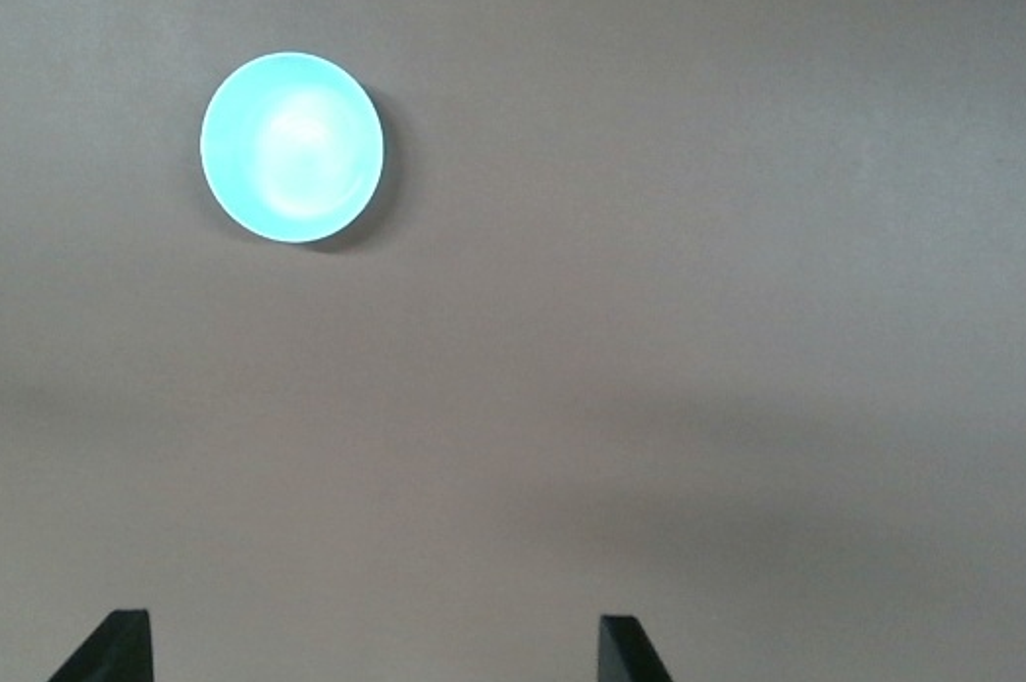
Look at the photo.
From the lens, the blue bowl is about 52.8 cm away.
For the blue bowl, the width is 12.1 cm.
